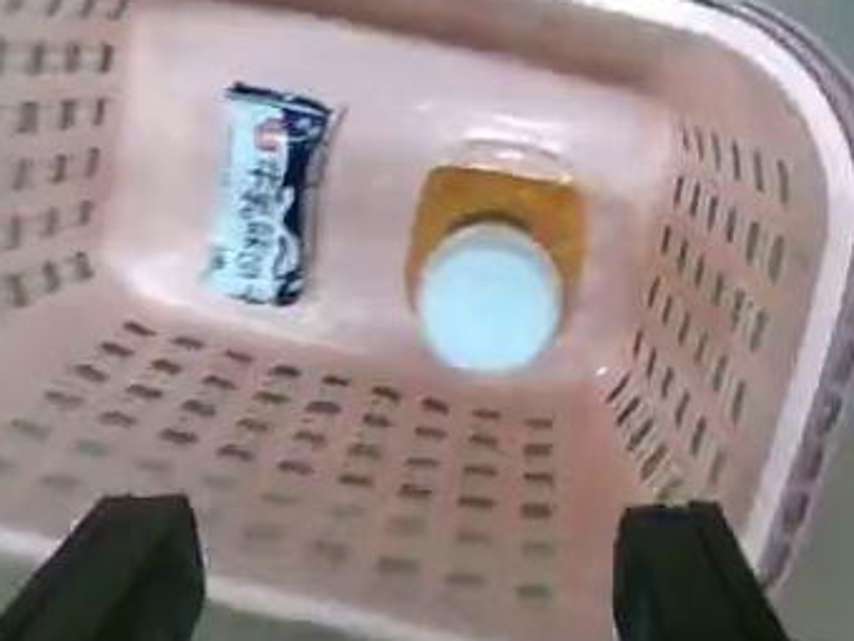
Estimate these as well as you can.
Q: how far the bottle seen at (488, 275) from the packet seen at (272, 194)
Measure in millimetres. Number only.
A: 166
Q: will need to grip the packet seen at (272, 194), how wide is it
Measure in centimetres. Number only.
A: 4.0
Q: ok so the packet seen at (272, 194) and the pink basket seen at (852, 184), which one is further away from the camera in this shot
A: packet
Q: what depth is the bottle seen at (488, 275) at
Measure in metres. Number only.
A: 0.261
